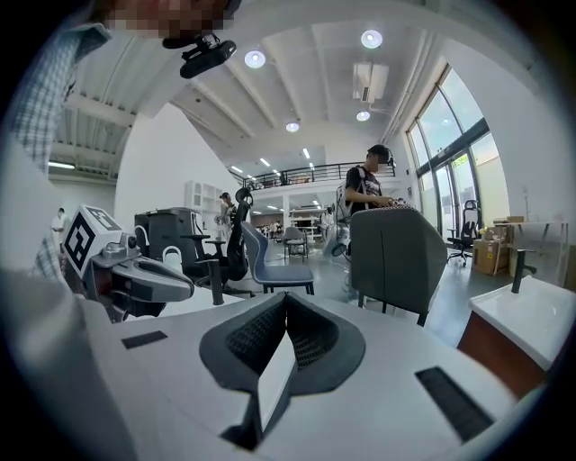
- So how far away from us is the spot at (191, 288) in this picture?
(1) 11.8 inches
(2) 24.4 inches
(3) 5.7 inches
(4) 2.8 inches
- (3)
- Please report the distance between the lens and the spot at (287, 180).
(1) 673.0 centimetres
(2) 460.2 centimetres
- (1)
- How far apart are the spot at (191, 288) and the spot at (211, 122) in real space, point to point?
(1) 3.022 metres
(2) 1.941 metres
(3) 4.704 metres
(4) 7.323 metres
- (4)
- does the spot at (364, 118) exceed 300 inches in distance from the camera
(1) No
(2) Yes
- (1)
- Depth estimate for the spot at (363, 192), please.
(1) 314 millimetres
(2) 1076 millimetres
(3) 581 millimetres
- (2)
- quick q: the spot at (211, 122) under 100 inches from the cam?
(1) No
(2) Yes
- (1)
